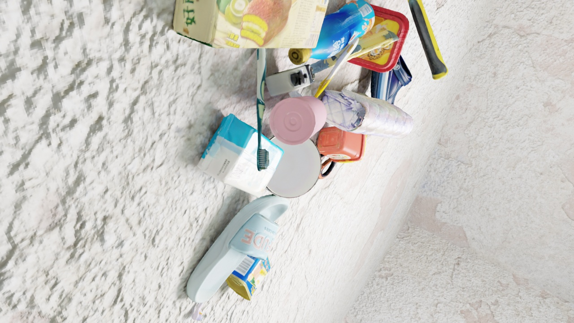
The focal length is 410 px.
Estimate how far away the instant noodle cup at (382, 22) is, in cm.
83.8
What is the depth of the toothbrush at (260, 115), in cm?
57.1
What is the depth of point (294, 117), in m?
0.618
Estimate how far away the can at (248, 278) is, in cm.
84.6
